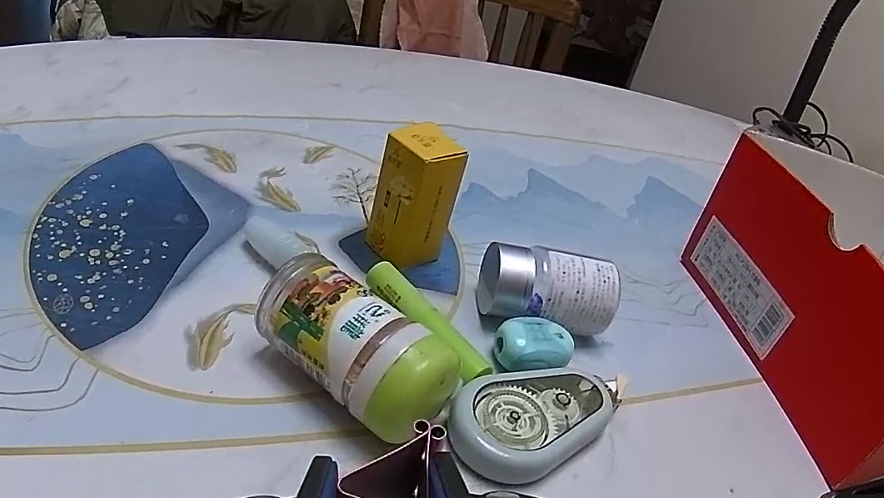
<question>Would 'it's to the right of the tape dispenser' be a correct hint for locating the green-lidded jar in this photo?</question>
<answer>no</answer>
<question>Suppose this photo were printed on window glass so it reads correctly from indoors. Seen from outdoors, is the green-lidded jar to the right or left of the silver-capped bottle seen at (550,287)?</question>
<answer>right</answer>
<question>If the wrist turned the camera away from the red box seen at (837,316), would it be turning left or right?</question>
<answer>left</answer>
